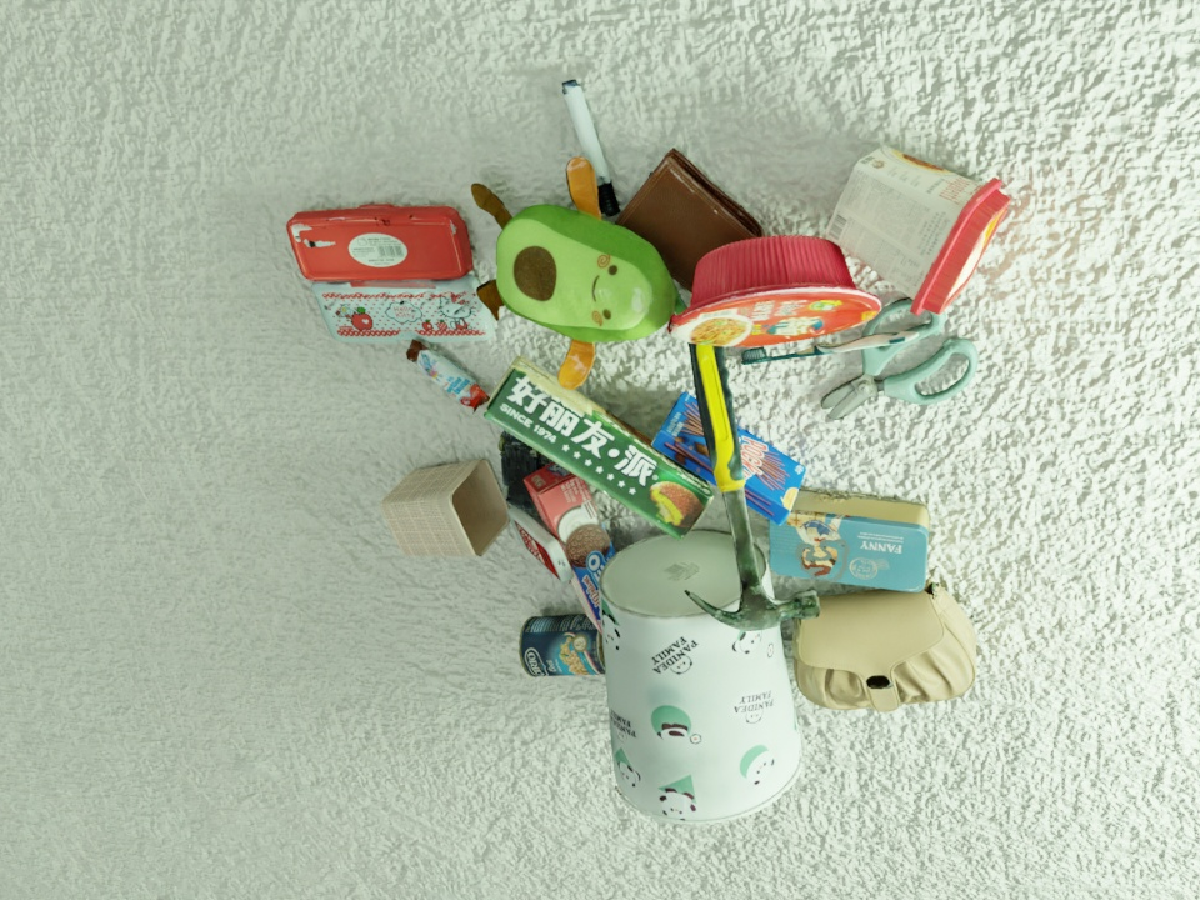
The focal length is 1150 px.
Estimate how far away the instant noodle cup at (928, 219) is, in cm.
99.5
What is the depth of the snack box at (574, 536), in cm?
130.8
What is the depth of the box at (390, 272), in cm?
120.9
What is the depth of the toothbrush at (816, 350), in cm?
111.7
